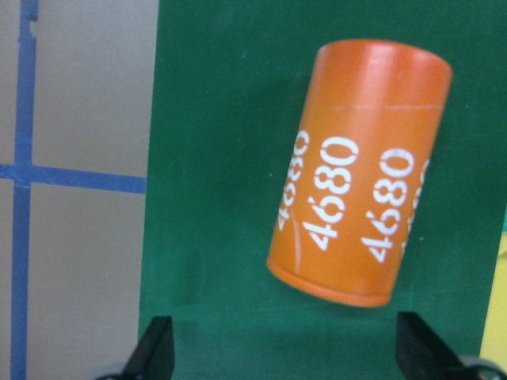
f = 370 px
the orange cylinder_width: 46 mm
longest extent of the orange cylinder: 86 mm
